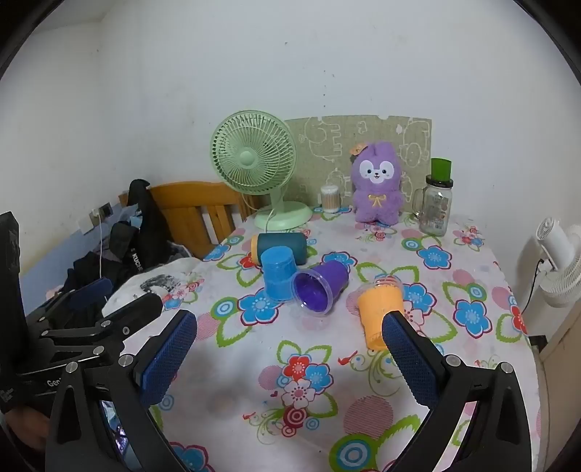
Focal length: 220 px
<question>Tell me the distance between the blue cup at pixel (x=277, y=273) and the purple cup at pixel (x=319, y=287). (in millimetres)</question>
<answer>approx. 69 mm</answer>
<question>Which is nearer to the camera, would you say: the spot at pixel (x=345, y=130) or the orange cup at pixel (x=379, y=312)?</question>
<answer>the orange cup at pixel (x=379, y=312)</answer>
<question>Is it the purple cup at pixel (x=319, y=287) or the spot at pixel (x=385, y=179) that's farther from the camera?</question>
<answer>the spot at pixel (x=385, y=179)</answer>
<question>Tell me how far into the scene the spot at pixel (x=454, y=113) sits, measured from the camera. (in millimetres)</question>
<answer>approx. 400 mm</answer>
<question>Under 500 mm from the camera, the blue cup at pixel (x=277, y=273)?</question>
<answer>yep</answer>
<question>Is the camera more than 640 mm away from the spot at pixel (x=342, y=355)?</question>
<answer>nope</answer>
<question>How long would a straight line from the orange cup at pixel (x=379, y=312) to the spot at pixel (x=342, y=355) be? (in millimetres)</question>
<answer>approx. 77 mm</answer>
